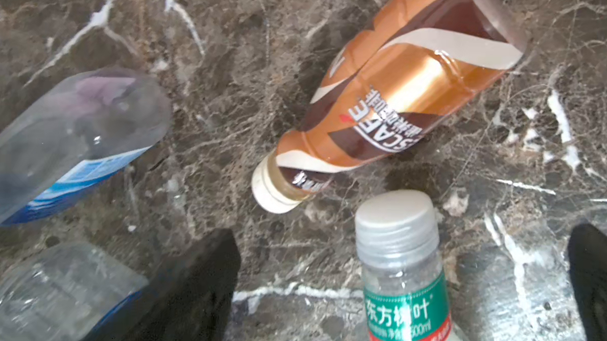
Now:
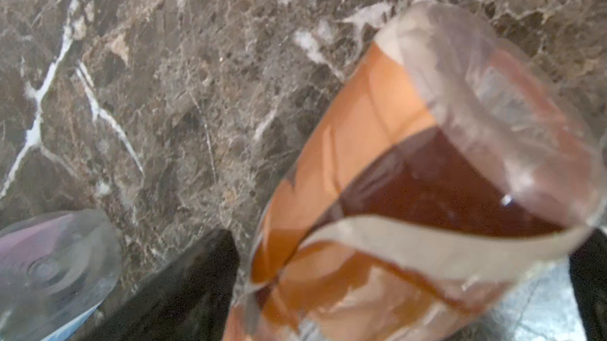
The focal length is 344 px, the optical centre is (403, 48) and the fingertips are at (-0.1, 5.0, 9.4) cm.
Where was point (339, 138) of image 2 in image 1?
out of view
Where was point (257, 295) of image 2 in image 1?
[326, 98]
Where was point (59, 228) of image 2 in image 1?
[127, 83]
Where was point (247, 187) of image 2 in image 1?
[292, 71]
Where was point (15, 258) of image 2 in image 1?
[102, 92]
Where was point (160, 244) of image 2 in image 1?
[206, 111]
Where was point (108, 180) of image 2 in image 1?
[168, 59]
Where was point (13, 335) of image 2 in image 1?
[106, 139]
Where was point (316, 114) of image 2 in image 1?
[356, 25]
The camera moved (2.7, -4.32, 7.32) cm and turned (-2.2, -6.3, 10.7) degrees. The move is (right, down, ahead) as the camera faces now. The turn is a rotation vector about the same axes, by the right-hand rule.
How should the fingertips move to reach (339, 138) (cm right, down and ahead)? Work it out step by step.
In image 1: out of view, so can't triangulate
Depth by eye ≈ 7.0 cm
Right of the camera = (x - centre x) × depth / focal length = (339 - 403) × 7.0 / 344 = -1.3 cm
Down from the camera = (y - centre y) × depth / focal length = (138 - 48) × 7.0 / 344 = 1.8 cm
Offset = (right, down, depth) - fingertips = (-1.3, 1.8, 7.0) - (-0.1, 5.0, 9.4) = (-1.2, -3.2, -2.4) cm
Would closing now pinch that exact spot? no
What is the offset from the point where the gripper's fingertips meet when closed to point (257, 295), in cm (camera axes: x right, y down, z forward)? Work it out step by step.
In image 1: (326, 98)
Lens distortion: small
With the camera's turn undone = (326, 98) rotated by (2.2, 6.3, -10.7) degrees = (374, 94)
Parallax in y = 94 - 295 = -201 px
Pixels from centre = 94 - 48 = 46 px
Depth = (focal length × move down - pixels from centre × move ahead) / parallax = (344 × (-4.32) - 46 × 7.32) / (-201) = (-1486.08 - 336.72) / (-201) = -1822.8 / (-201) = 9.1 cm
Right of the camera ≈ -3.9 cm
Down from the camera ≈ 6.2 cm
Offset = (right, down, depth) - fingertips = (-3.9, 6.2, 9.1) - (-0.1, 5.0, 9.4) = (-3.8, 1.2, -0.3) cm
Would closing now pinch that exact spot? maybe
